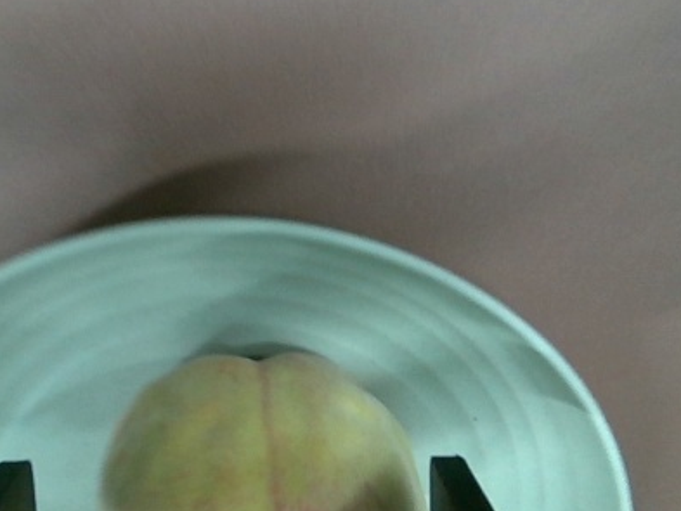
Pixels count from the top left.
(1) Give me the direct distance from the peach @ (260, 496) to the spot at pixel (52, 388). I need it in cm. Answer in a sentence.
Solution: Taking depth into account, the peach @ (260, 496) and the spot at pixel (52, 388) are 7.7 cm apart.
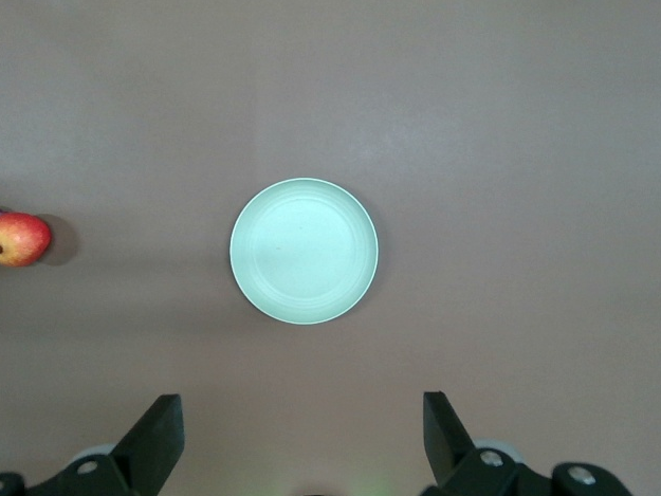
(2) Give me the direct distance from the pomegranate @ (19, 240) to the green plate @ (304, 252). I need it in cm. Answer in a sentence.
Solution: Taking depth into account, the pomegranate @ (19, 240) and the green plate @ (304, 252) are 40.6 cm apart.
